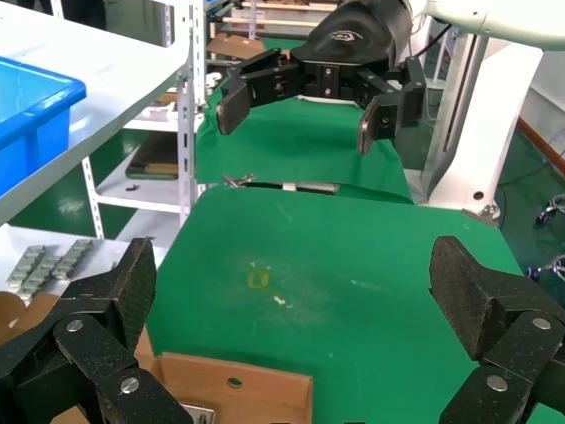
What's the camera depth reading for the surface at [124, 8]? It's about 3820 millimeters away.
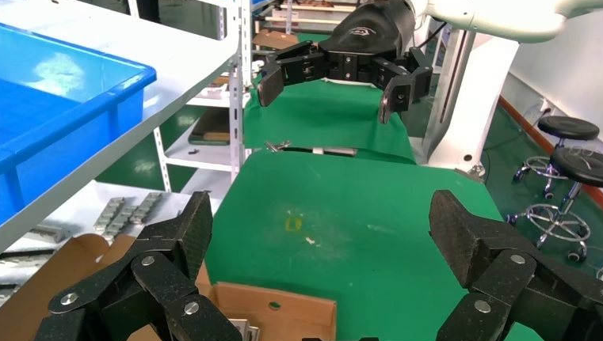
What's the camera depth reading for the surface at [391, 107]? It's about 269 millimeters away.
